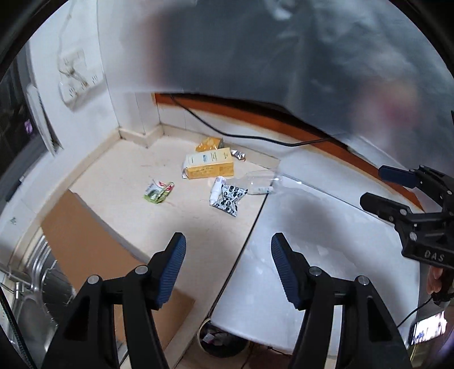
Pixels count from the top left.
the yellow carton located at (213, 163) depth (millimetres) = 413
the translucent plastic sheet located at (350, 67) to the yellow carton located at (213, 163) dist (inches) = 14.2
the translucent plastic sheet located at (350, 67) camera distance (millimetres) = 168
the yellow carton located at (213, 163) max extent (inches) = 4.7
